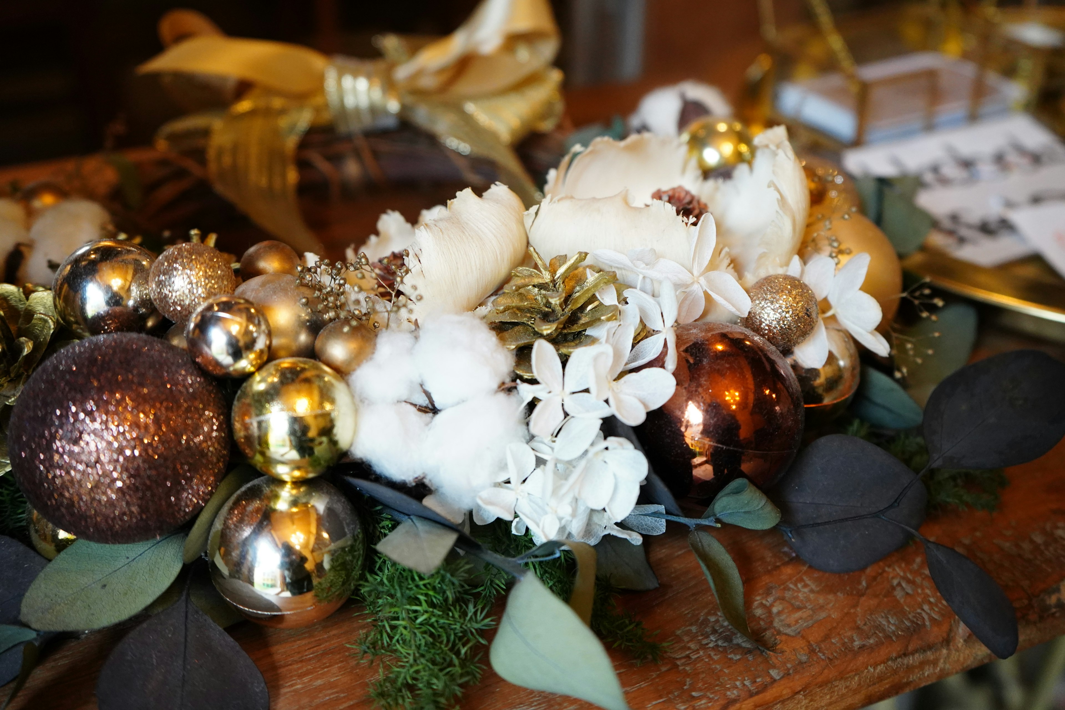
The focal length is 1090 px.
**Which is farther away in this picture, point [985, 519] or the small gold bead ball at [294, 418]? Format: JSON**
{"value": "point [985, 519]"}

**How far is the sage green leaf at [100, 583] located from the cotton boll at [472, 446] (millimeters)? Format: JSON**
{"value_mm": 109}

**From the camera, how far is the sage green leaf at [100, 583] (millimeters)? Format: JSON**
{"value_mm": 298}

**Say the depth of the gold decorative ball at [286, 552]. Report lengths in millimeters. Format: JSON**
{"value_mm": 292}

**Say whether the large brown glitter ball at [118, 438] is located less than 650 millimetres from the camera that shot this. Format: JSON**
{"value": true}

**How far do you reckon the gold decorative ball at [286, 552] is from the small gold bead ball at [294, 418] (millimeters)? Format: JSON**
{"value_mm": 36}

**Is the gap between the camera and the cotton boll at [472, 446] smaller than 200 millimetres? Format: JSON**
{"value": false}

